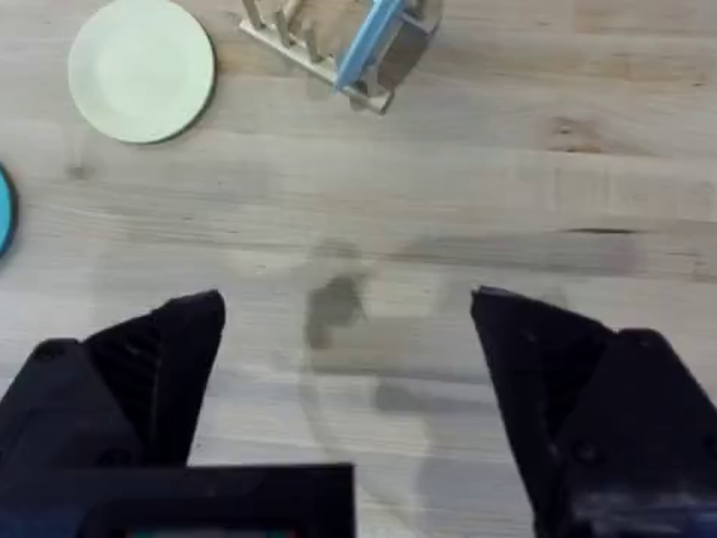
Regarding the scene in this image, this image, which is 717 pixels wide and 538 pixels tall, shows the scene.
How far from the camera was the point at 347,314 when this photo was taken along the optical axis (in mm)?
417

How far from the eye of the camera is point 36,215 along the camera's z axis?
0.425 m

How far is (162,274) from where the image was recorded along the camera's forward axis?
16.60 inches

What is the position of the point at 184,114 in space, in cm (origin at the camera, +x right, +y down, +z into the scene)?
(-13.4, -11.9, 41.6)

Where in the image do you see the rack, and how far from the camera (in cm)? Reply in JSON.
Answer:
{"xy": [306, 36], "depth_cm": 40.5}

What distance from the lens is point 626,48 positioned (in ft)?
1.356

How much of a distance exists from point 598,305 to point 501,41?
8.36 inches

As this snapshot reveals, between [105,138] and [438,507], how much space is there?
0.383 meters

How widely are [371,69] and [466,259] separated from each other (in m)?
0.155

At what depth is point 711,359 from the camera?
1.342ft

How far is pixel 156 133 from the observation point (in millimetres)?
415

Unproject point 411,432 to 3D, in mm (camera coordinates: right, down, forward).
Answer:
(40, 123, 415)

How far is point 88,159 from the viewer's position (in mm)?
425

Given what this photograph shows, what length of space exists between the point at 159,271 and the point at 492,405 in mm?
274

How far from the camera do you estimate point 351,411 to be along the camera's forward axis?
41.6 centimetres

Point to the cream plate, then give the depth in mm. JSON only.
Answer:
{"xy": [141, 67], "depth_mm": 422}
